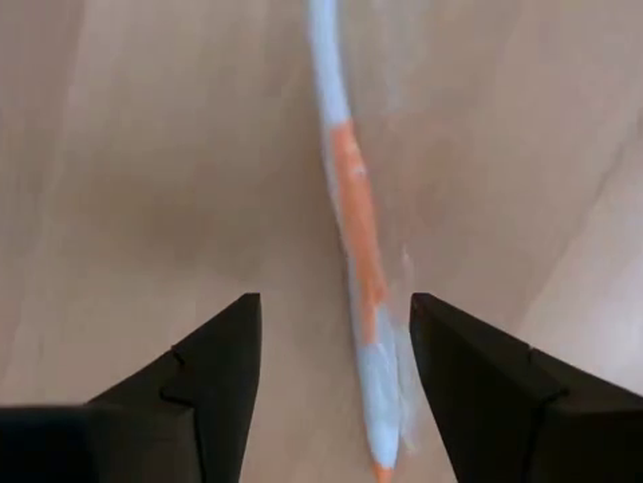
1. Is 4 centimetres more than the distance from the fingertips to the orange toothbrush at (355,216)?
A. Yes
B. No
A
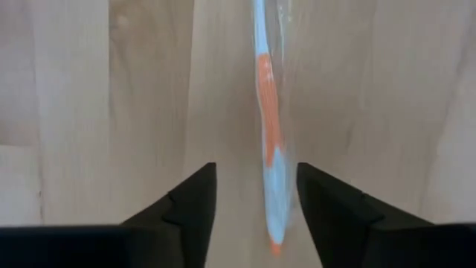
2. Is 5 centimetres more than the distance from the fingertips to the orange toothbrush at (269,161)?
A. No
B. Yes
B
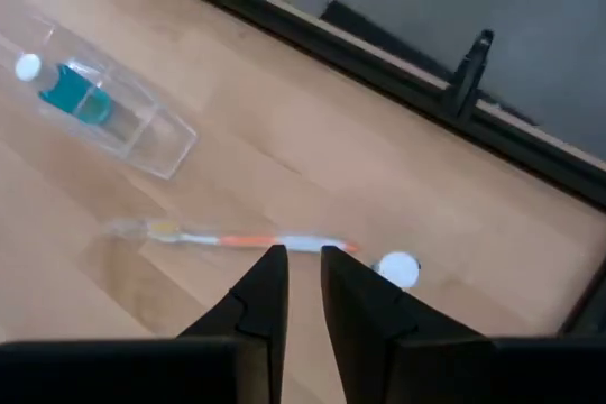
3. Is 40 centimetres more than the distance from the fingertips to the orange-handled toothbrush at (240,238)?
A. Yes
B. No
A
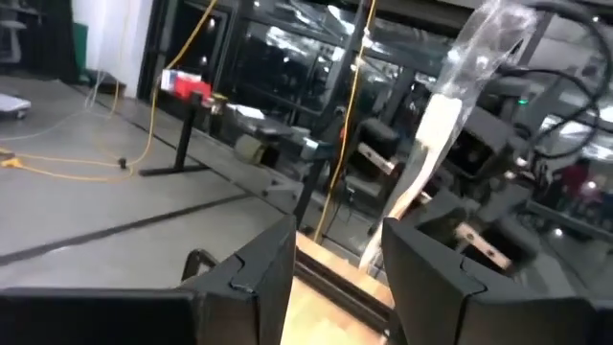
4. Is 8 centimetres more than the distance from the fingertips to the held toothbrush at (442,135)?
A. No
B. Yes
A
